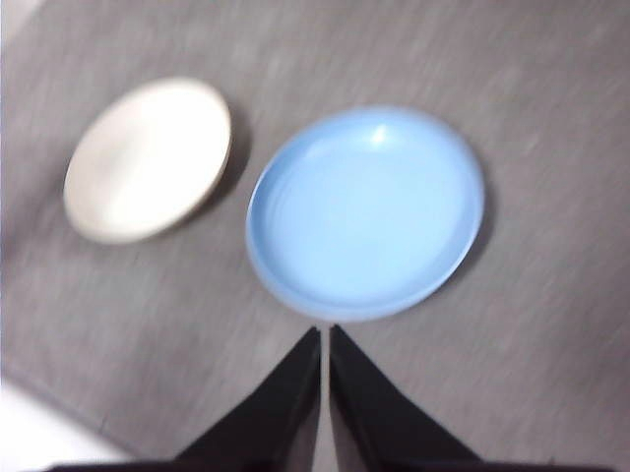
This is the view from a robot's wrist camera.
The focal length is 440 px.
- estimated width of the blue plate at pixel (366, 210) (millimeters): 199
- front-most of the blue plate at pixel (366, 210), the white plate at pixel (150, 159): blue plate
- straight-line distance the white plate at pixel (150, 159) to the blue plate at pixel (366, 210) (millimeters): 260
